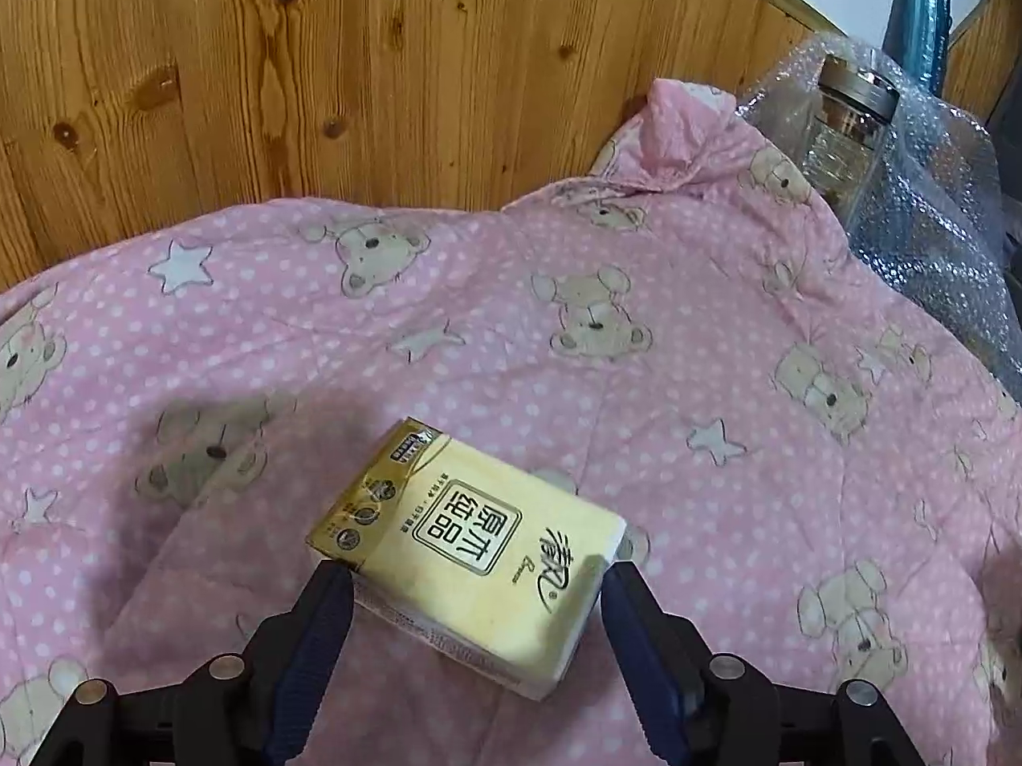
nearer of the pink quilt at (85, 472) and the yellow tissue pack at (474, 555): The yellow tissue pack
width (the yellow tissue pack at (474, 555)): 0.073 m
